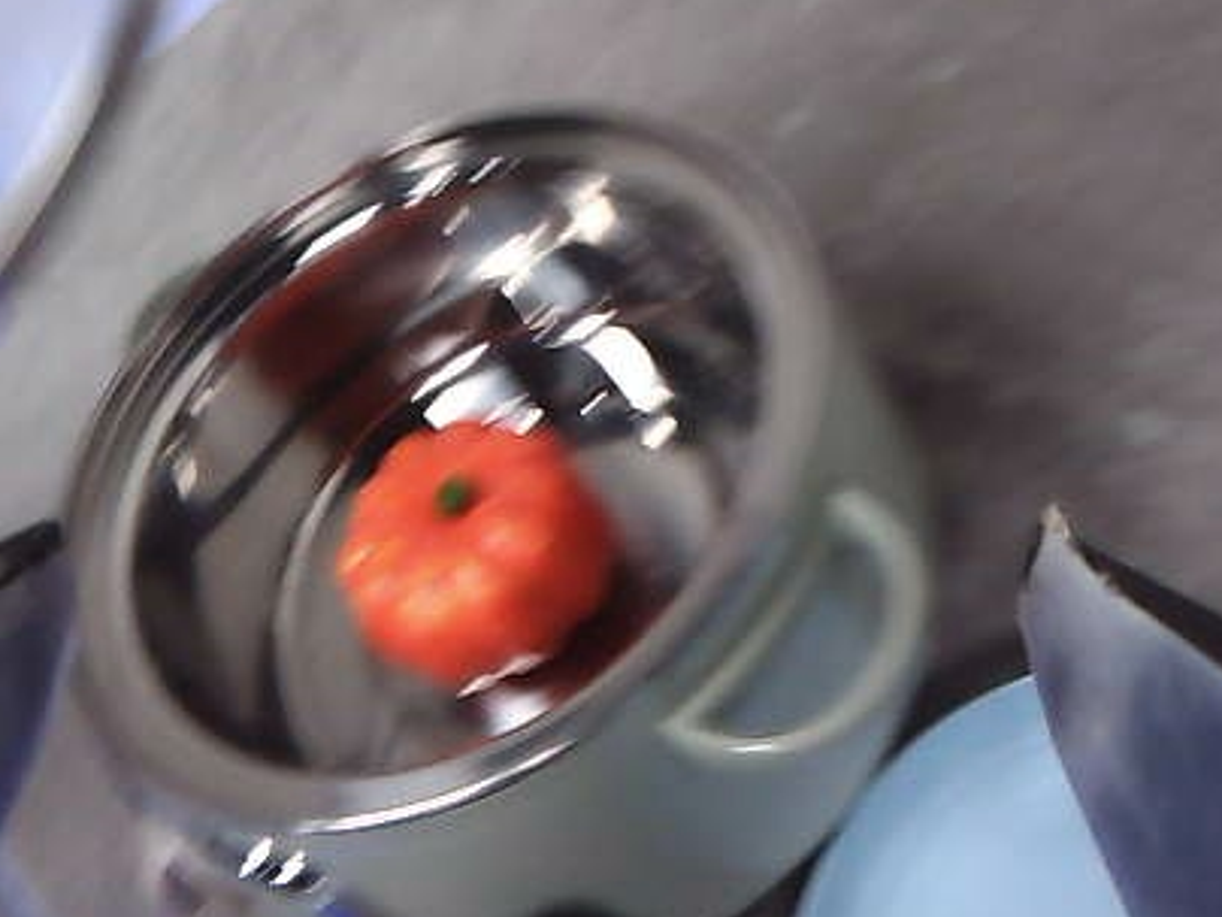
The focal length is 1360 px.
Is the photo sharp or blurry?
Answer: Blurry, as if from motion.
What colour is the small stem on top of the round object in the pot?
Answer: Green.
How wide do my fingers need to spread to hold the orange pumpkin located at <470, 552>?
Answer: 8 centimeters.
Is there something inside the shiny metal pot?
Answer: Yes, there is.
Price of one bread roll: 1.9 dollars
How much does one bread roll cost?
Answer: One bread roll costs 1.9 dollars.
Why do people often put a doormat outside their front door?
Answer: So that people can wipe dirt off their shoes before coming inside.
